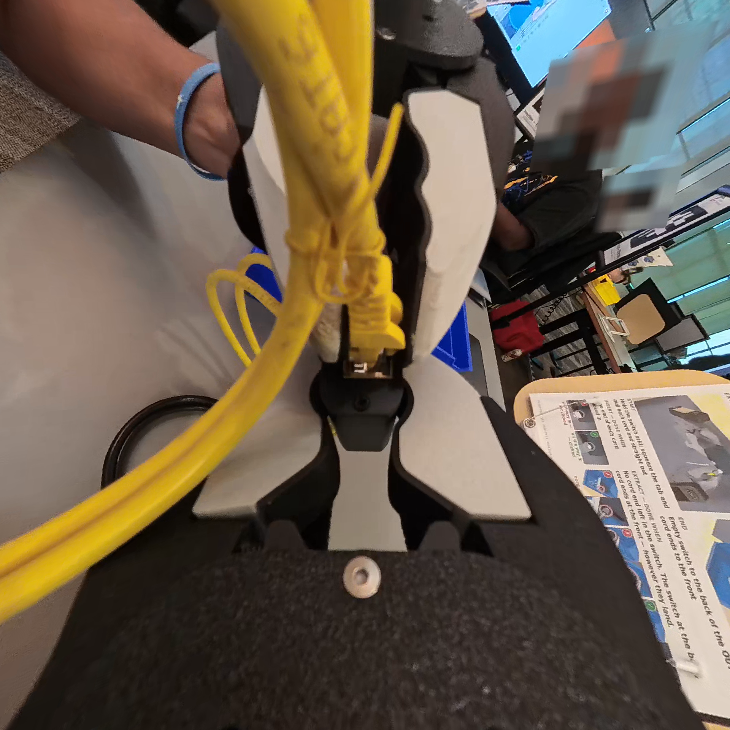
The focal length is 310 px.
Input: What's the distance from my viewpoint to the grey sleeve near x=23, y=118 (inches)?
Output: 35.6 in
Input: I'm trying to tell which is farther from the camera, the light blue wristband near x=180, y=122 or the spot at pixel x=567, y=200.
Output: The spot at pixel x=567, y=200
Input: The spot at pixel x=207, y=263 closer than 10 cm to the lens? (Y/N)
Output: N
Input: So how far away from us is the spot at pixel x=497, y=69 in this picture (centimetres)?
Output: 283.6 cm
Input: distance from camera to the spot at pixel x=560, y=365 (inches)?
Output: 141.1 in
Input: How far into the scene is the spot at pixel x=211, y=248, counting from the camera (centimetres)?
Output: 33.8 cm
